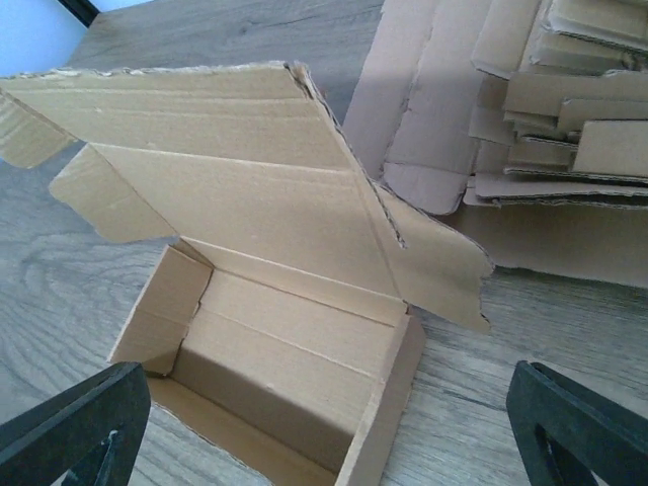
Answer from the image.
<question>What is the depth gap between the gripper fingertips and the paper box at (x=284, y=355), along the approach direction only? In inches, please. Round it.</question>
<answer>Around 5 inches to go.</answer>
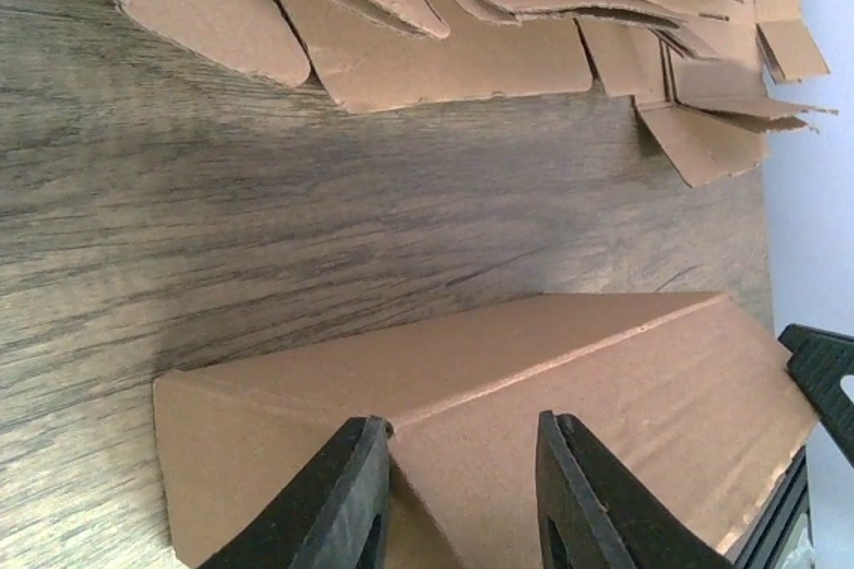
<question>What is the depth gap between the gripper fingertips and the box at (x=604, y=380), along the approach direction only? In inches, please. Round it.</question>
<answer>Around 2 inches to go.</answer>
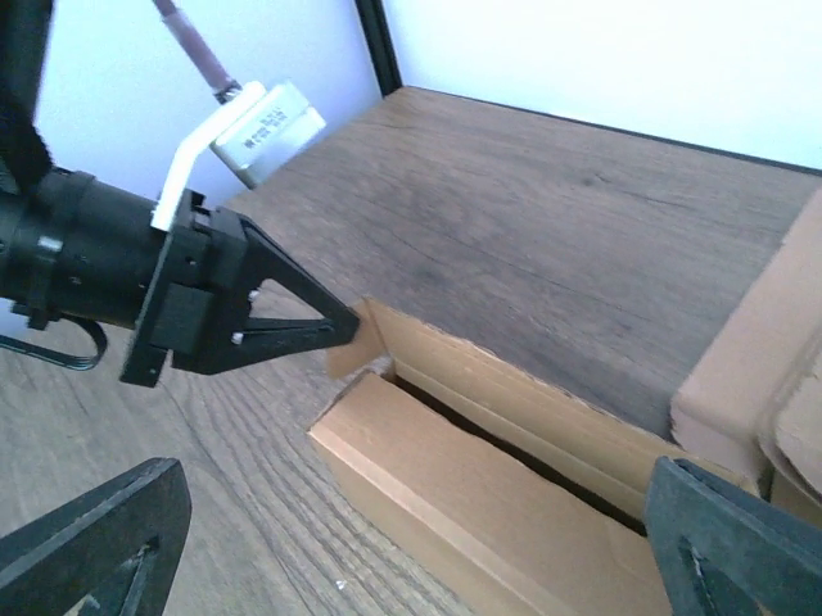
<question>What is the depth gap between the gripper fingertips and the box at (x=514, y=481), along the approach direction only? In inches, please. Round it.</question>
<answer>Around 4 inches to go.</answer>
